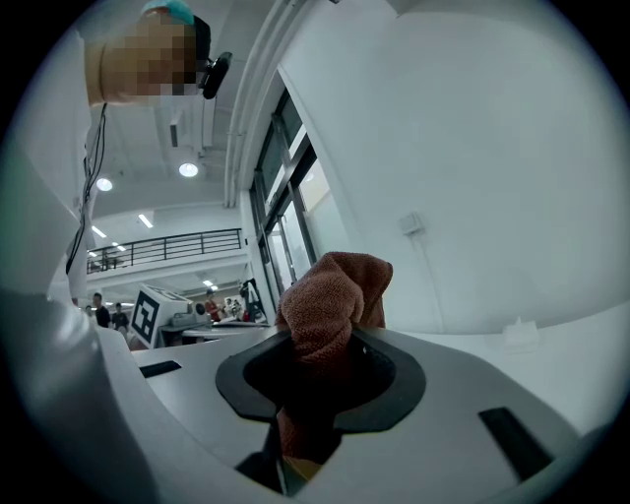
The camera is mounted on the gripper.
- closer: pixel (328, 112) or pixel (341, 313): pixel (341, 313)
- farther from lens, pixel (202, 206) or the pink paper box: not in the image
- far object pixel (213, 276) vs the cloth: pixel (213, 276)
